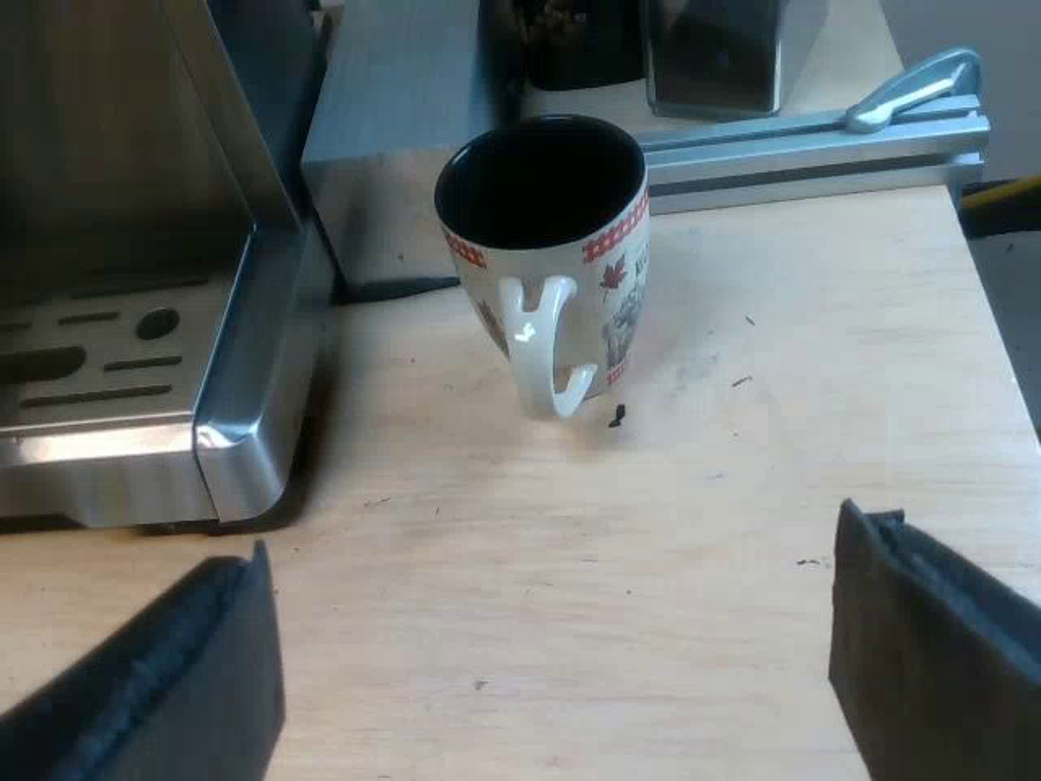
Operator: Find the true width of the white mug. Answer in mm. Roughly is fine. Digits only.
Robot: 74
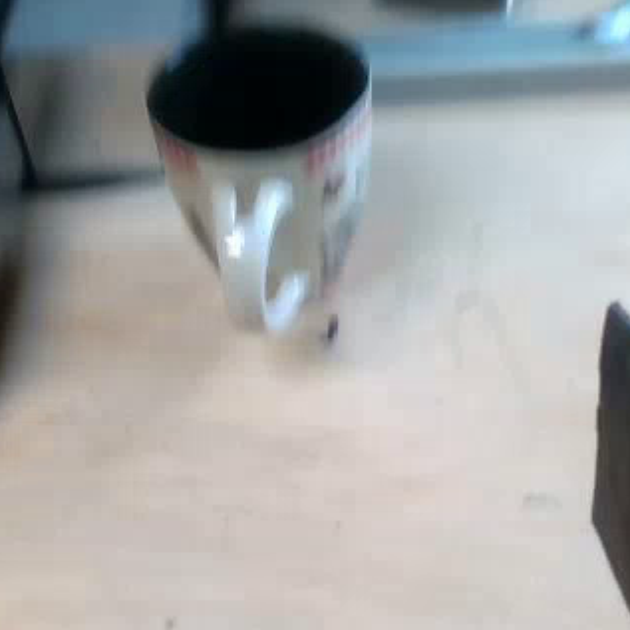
Operator: Find the true width of the mug. Answer in mm. Roughly is fine. Digits only.
Robot: 74
